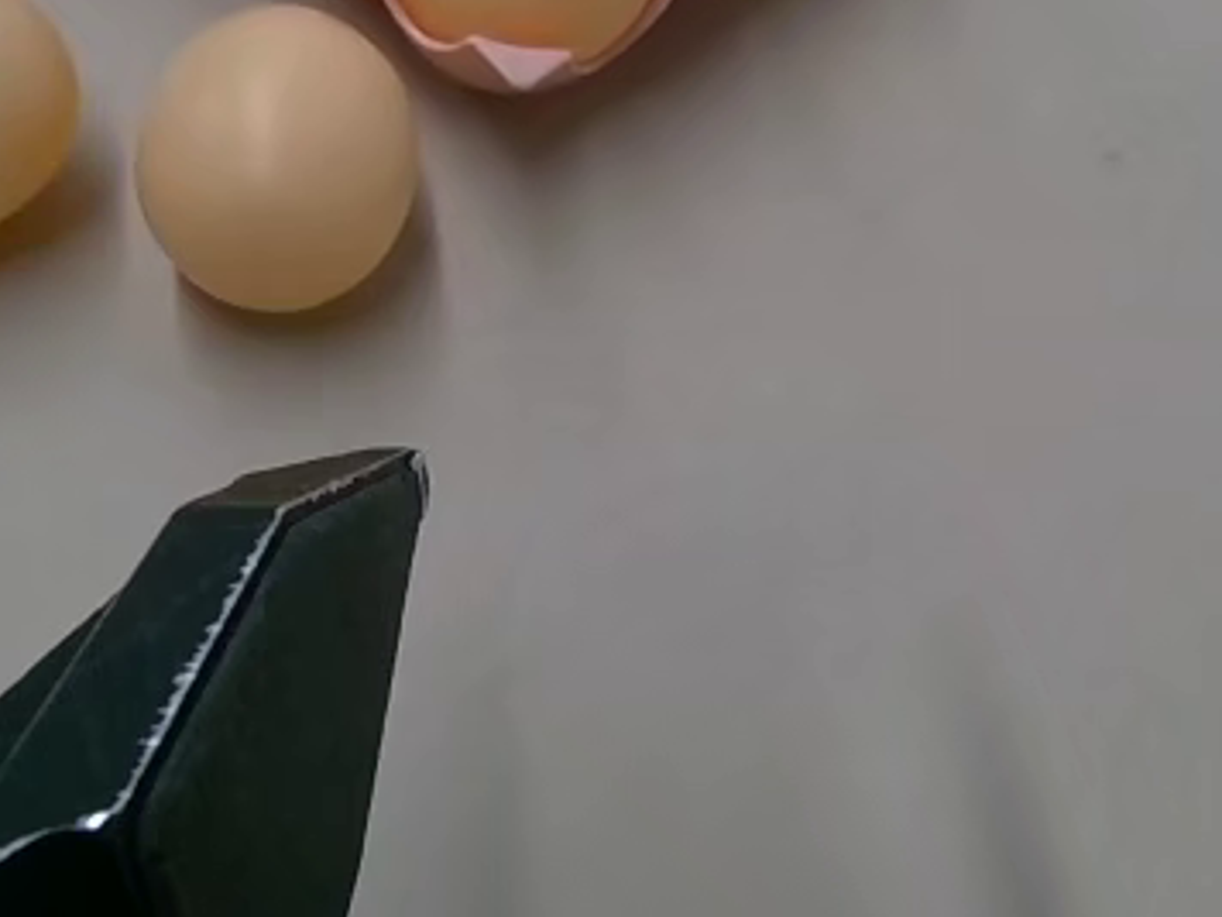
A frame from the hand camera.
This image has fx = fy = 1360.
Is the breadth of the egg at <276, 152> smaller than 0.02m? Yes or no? No.
